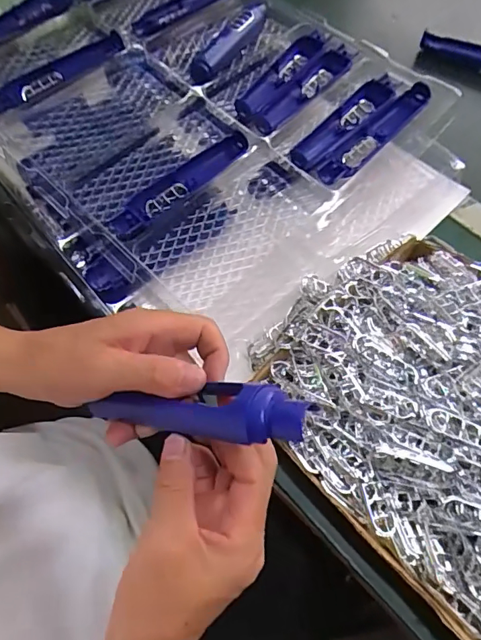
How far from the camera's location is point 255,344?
18.03 inches

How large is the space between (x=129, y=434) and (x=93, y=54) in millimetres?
503

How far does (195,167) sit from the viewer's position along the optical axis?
20.50 inches

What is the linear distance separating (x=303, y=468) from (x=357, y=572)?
0.101 metres

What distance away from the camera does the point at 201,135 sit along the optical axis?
55.6 centimetres

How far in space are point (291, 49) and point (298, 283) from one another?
31.0cm

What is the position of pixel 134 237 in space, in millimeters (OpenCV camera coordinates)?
(-106, -83, 481)

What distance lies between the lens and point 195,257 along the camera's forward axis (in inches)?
19.46

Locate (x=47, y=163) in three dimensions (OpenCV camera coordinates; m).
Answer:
(-0.212, -0.172, 0.527)

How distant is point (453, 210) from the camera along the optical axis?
0.540 m

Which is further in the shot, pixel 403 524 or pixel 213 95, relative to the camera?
pixel 213 95

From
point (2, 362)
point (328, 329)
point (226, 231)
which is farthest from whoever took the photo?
point (226, 231)

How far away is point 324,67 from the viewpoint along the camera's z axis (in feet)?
1.901

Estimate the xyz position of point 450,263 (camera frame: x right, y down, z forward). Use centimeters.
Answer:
(20.7, -5.6, 47.3)

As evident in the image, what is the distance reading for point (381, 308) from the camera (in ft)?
1.451

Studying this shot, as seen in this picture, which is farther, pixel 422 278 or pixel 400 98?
pixel 400 98

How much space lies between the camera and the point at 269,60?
1.935 ft

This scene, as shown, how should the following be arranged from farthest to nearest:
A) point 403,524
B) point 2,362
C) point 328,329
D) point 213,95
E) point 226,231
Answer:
point 213,95
point 226,231
point 328,329
point 403,524
point 2,362

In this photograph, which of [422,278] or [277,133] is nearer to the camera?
[422,278]

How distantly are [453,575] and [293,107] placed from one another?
0.501 meters

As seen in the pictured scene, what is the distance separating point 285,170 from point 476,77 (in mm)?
335

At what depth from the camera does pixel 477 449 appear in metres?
0.374

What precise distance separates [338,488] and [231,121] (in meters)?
0.425
